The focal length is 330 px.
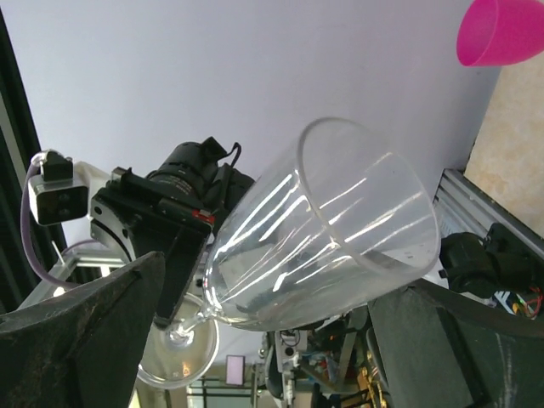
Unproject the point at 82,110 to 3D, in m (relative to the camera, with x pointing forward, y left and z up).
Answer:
(0.693, 0.399, 0.201)

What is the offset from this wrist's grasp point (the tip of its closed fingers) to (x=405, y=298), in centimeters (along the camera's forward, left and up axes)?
(-4.8, -4.5, -0.8)

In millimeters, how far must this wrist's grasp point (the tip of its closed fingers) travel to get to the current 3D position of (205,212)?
146

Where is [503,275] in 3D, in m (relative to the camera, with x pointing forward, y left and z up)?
(0.498, -0.350, -0.104)

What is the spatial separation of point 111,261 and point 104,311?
2.866 feet

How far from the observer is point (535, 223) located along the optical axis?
0.512 metres

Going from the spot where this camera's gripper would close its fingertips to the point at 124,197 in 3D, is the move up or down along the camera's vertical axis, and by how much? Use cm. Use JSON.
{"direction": "up", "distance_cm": 2.8}

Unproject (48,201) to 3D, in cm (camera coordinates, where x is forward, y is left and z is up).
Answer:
(27.8, 18.9, 0.4)

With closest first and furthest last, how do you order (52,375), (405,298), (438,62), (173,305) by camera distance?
1. (52,375)
2. (405,298)
3. (173,305)
4. (438,62)

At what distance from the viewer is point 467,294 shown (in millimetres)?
504

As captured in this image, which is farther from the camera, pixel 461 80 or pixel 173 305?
pixel 461 80

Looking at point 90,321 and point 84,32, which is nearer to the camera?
point 90,321

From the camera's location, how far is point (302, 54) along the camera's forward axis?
25.37 inches

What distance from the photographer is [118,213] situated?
270 mm

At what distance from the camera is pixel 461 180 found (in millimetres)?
704

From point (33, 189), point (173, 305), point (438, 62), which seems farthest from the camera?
point (438, 62)

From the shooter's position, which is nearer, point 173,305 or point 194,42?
point 173,305

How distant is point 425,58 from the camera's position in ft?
2.132

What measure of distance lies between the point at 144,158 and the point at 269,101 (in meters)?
0.307

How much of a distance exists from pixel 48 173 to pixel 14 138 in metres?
1.976

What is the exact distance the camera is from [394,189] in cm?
10.9

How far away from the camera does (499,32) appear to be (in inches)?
15.15

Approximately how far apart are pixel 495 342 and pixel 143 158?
30.39 inches

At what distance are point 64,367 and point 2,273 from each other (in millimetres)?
2507

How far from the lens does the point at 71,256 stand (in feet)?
2.763

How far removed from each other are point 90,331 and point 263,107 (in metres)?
0.654

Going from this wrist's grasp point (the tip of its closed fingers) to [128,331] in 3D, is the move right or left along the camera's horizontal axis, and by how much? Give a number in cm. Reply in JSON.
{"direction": "left", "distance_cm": 4.3}
